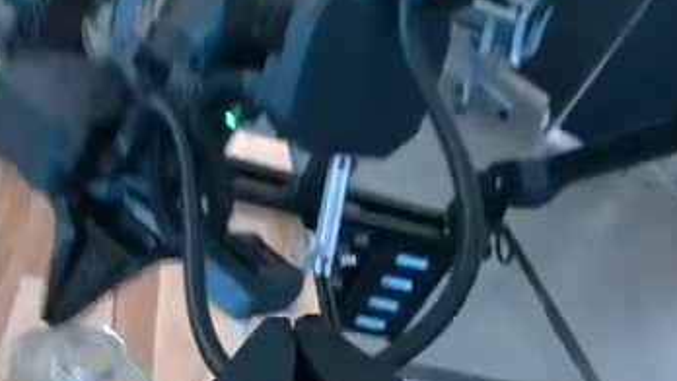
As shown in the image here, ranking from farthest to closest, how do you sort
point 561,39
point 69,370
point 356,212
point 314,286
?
point 561,39 → point 356,212 → point 314,286 → point 69,370

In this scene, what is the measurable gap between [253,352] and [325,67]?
0.421 ft

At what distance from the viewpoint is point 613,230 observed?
3.509 m

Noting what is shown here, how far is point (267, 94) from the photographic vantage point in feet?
0.665

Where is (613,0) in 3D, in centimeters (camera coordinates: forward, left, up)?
(379.6, -147.9, 103.0)

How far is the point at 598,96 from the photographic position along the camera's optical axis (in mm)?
4038

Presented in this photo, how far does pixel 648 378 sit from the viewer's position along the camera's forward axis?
2497 millimetres

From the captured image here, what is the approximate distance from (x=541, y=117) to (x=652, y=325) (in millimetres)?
1680

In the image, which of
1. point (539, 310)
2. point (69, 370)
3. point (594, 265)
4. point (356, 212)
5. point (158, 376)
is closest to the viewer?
point (69, 370)

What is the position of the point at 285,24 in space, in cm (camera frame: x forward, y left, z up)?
(19.9, 1.7, 5.1)

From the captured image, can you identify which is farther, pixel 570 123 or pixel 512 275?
pixel 570 123

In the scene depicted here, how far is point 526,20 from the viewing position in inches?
150.25

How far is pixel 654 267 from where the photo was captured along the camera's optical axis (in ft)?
10.981

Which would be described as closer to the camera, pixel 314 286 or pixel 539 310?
pixel 314 286

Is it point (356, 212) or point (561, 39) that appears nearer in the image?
point (356, 212)

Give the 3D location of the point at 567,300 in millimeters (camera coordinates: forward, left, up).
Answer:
(2723, -920, -456)

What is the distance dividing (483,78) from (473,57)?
15.2 cm

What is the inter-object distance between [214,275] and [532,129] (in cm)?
404.9

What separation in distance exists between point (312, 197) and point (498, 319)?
1.786 meters

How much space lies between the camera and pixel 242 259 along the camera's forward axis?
0.808 ft

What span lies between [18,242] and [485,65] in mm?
3886

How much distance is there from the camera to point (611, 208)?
12.309 ft

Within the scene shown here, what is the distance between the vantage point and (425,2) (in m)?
0.208
